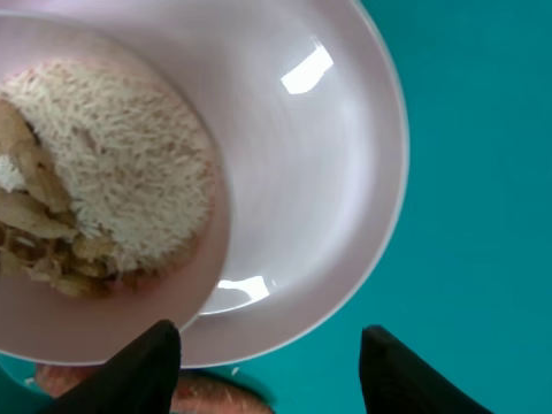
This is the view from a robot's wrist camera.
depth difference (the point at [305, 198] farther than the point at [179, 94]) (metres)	0.029
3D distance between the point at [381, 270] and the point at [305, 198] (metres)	0.059
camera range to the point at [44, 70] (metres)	0.138
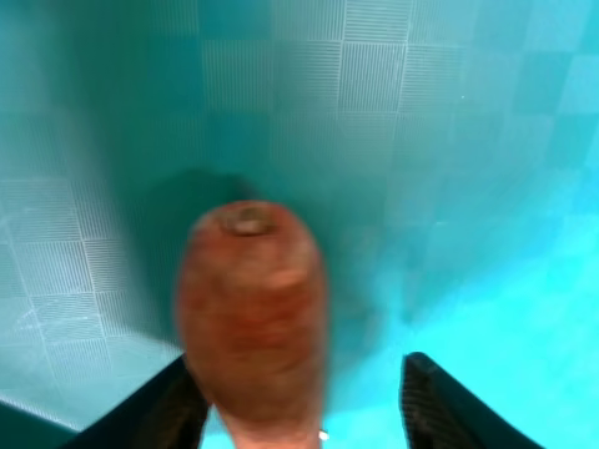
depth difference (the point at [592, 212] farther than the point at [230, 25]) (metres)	0.033
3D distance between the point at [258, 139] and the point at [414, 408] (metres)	0.065
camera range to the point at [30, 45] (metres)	0.064
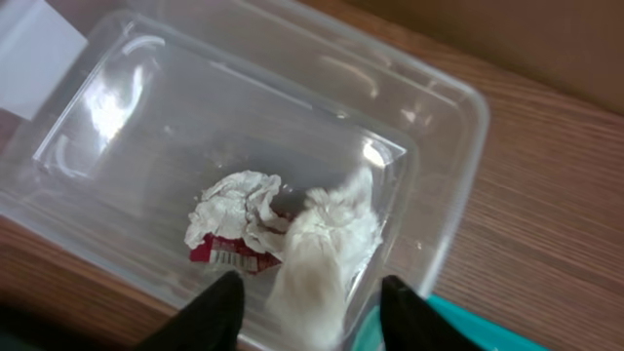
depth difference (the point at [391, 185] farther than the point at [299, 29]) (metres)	0.068
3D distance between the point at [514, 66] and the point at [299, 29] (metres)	0.234
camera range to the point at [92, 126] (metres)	0.278
